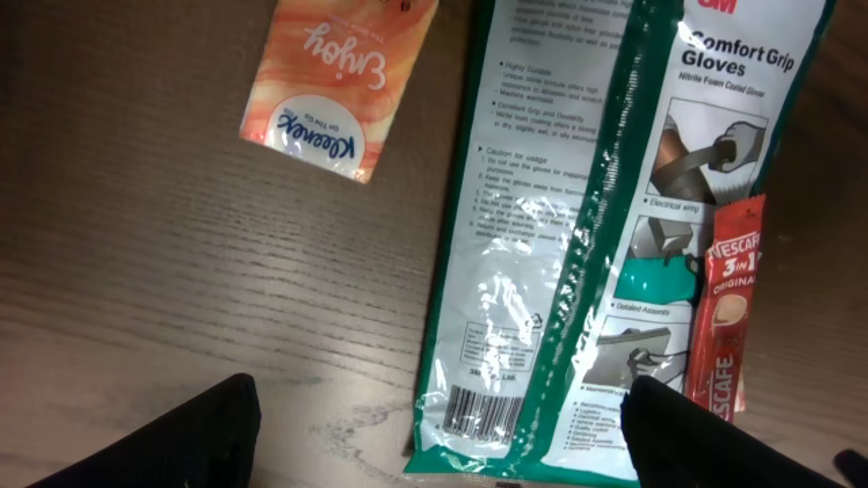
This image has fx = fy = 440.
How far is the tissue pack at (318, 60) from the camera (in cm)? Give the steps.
Real span ≈ 5.1 cm
Edges: (267, 41), (403, 93)
Apparent span = √((403 - 267)² + (93 - 41)²) = 146 px
Depth = focal length × real span / apparent span = 440 × 5.1 / 146 = 15.4 cm
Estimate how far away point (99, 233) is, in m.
0.189
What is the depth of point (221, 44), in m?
0.175
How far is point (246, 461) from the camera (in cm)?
9.5
